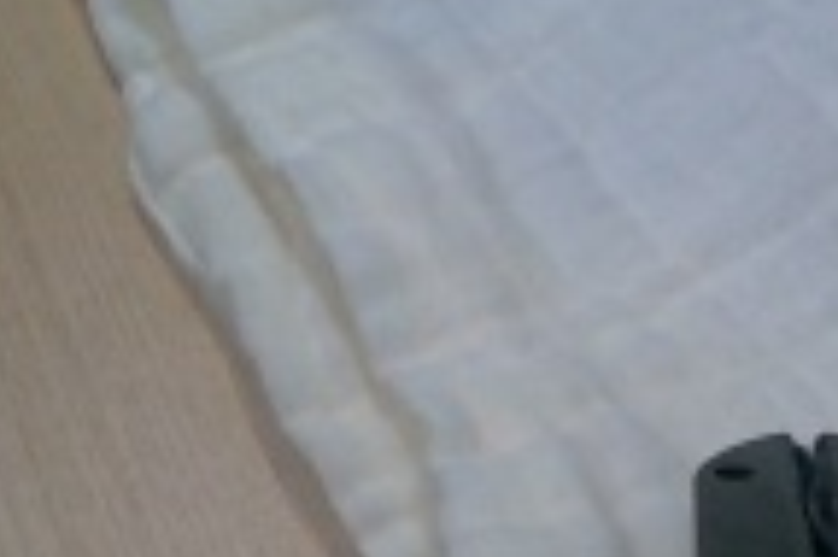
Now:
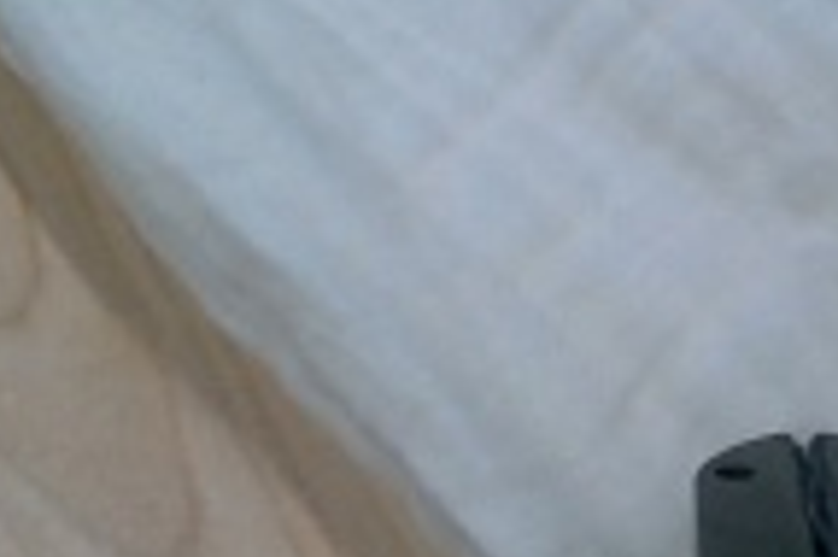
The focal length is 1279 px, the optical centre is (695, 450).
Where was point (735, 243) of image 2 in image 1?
out of view
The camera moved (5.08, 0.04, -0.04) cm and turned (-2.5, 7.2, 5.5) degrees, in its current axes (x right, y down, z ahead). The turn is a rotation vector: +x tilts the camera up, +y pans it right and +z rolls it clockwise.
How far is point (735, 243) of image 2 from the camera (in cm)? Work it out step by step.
Match in image 1: out of view, so can't triangulate
Depth ≈ 12.1 cm
